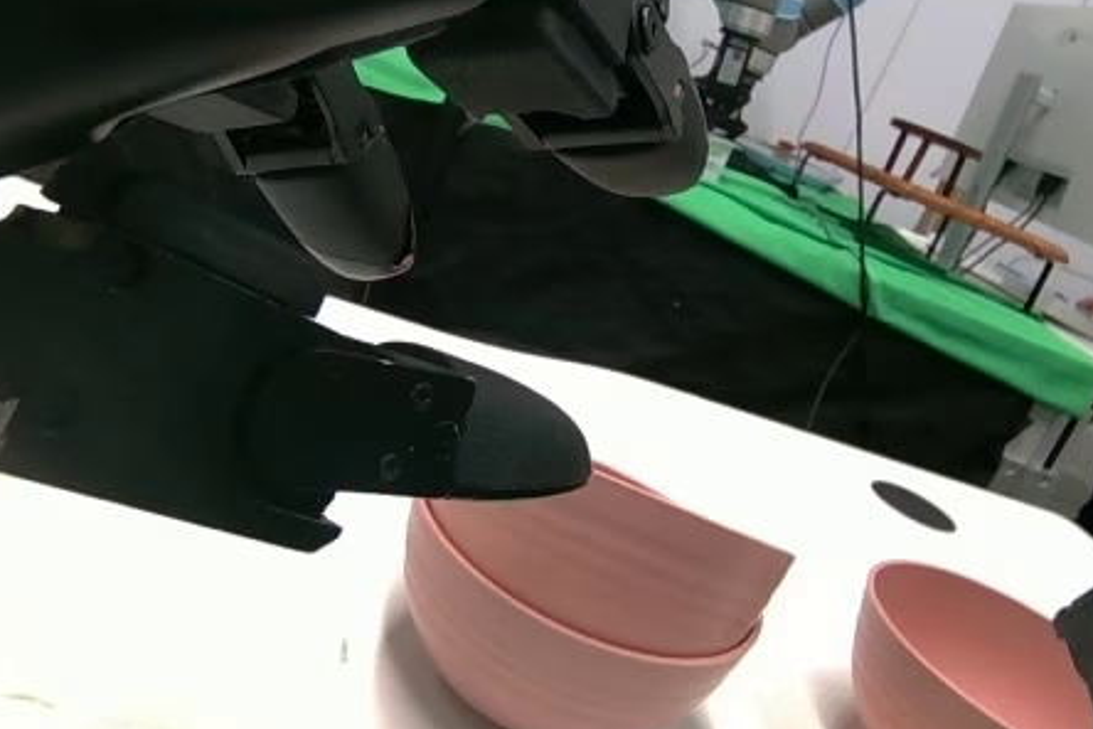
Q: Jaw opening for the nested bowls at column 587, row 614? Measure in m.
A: Approximately 0.099 m.
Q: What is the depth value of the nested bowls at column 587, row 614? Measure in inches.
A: Approximately 10.4 in.
